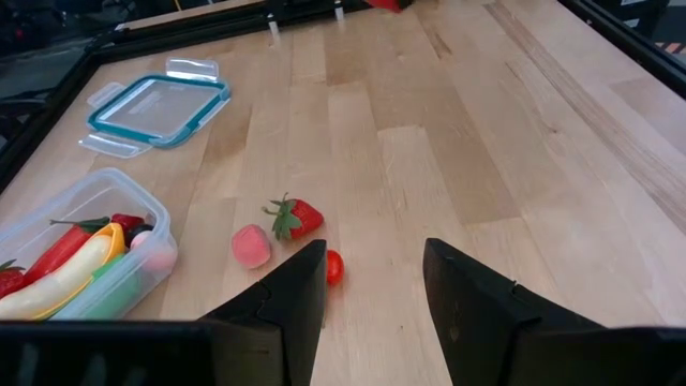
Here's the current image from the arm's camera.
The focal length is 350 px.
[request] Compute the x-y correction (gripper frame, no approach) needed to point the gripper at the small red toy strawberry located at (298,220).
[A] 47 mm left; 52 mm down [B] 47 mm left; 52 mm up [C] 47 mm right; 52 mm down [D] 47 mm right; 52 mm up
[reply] A
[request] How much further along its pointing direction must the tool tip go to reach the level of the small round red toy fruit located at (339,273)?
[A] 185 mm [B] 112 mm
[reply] B
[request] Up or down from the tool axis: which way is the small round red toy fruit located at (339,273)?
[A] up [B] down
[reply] B
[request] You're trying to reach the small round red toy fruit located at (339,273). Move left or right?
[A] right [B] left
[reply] B
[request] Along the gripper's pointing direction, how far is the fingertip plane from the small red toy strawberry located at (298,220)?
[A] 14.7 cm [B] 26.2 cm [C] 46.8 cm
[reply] A
